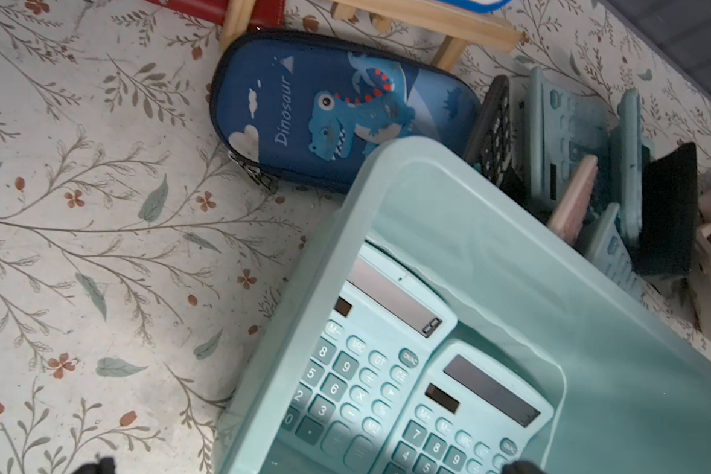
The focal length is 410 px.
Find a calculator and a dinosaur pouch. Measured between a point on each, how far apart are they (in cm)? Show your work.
Calculator: at (387, 324), depth ~ 30.5 cm
Dinosaur pouch: at (311, 98), depth ~ 30.1 cm
Offset across the image ~ 16.8 cm
Depth offset = 30.5 - 30.1 = 0.4 cm
Straight-line distance = sqrt(offset across the image**2 + depth offset**2) = sqrt(16.8**2 + 0.4**2) = 16.8 cm
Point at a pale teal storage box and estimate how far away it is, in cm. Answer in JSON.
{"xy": [568, 324], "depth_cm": 28.0}
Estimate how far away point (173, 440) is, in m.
0.282
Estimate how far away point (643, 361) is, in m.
0.278
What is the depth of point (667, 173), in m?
0.386
